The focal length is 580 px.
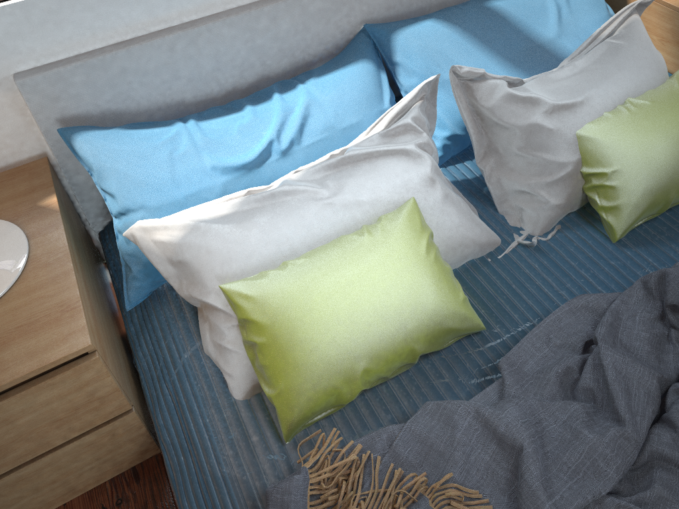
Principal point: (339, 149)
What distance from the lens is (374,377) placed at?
3.72ft

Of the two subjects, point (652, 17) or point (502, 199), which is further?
point (652, 17)

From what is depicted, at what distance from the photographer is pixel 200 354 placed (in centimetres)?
127

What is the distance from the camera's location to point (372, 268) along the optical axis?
1169 mm

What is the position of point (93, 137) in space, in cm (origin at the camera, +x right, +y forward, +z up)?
(-57, 135, 3)

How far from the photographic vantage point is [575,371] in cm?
107

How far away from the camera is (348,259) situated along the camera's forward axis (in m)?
1.18

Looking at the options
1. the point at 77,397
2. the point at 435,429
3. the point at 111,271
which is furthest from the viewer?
the point at 111,271

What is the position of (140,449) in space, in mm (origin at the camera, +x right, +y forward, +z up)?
(-455, 1322, -685)

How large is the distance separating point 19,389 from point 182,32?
2.78 ft

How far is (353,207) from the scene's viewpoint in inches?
50.5

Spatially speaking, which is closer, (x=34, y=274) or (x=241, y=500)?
(x=241, y=500)

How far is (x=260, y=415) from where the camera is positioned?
45.4 inches

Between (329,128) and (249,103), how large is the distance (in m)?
0.22

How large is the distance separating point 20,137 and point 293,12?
2.48ft

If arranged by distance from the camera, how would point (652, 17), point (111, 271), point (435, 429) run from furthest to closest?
point (652, 17), point (111, 271), point (435, 429)

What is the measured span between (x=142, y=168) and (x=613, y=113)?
116 cm

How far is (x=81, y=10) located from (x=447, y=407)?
1148mm

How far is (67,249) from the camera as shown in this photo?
1.23 meters

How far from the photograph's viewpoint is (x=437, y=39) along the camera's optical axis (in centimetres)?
164

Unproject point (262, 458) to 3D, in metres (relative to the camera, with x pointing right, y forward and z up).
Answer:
(-0.15, 1.09, -0.58)

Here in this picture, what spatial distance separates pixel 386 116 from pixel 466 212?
30 cm

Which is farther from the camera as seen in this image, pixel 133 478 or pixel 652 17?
pixel 652 17
